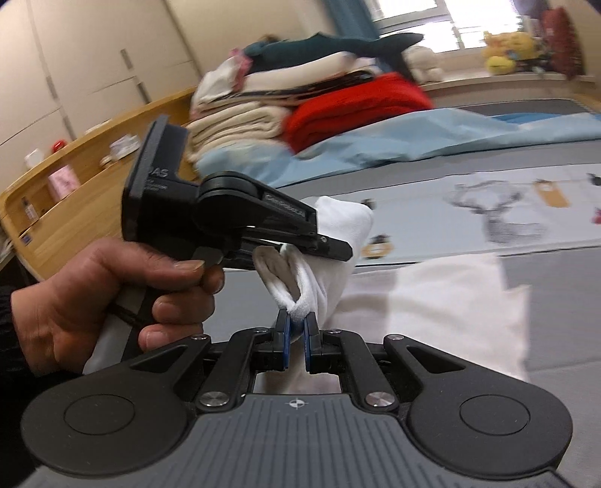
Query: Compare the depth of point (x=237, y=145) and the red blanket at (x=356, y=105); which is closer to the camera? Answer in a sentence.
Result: Of the two, point (x=237, y=145) and the red blanket at (x=356, y=105), the one nearest the camera is the red blanket at (x=356, y=105).
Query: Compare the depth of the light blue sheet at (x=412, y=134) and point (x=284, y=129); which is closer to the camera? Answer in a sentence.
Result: Of the two, the light blue sheet at (x=412, y=134) and point (x=284, y=129), the one nearest the camera is the light blue sheet at (x=412, y=134).
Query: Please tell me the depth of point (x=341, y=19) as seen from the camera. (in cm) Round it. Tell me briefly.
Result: Point (x=341, y=19) has a depth from the camera of 145 centimeters.
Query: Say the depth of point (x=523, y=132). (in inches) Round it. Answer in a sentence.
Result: The estimated depth of point (x=523, y=132) from the camera is 23 inches.
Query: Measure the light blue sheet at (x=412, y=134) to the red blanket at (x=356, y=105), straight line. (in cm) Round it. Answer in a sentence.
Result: The estimated distance from the red blanket at (x=356, y=105) to the light blue sheet at (x=412, y=134) is 22 centimeters.
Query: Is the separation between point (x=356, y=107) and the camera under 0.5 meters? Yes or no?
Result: No.
